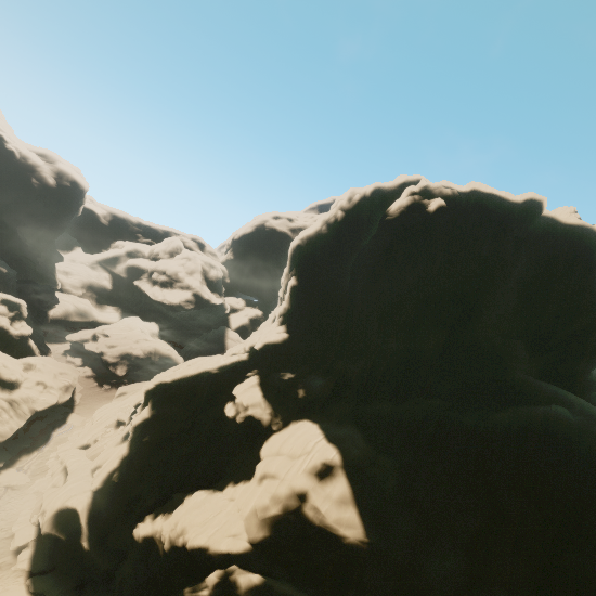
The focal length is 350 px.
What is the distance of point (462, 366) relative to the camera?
31.8 meters

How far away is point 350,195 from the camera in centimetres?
3448

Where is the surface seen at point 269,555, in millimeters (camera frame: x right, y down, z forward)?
(-1850, 17436, 23300)

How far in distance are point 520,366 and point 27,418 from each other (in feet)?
178

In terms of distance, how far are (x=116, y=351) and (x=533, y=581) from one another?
6444 cm

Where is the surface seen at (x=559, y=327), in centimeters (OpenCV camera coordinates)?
(2624, 297, 3312)

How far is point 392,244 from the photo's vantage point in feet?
97.5

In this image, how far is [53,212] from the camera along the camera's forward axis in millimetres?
72350

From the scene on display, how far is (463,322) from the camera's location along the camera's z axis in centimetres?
3024

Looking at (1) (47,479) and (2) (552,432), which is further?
(1) (47,479)

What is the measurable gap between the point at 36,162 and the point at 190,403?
224 feet

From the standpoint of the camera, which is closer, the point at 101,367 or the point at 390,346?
the point at 390,346

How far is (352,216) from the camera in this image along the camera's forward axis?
3409 centimetres

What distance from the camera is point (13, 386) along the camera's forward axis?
43413 mm

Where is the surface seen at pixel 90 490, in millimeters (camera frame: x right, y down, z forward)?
(-18851, 17639, 32569)

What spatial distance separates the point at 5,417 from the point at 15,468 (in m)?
5.69

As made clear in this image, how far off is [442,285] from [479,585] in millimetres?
22034

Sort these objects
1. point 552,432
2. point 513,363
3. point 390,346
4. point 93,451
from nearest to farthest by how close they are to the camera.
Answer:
point 552,432
point 513,363
point 390,346
point 93,451

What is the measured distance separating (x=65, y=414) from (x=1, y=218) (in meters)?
39.4

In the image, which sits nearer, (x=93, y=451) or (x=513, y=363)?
(x=513, y=363)

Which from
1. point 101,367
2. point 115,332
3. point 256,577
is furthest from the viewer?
point 115,332

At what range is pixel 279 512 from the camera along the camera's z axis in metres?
23.2

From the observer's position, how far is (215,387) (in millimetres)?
33121
